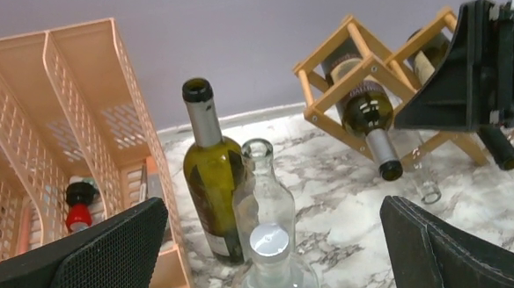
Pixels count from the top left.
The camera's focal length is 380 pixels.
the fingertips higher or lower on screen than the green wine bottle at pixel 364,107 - lower
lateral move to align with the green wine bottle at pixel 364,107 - 11 centimetres right
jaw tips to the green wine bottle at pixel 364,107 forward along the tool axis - 30 centimetres
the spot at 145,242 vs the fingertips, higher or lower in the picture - lower
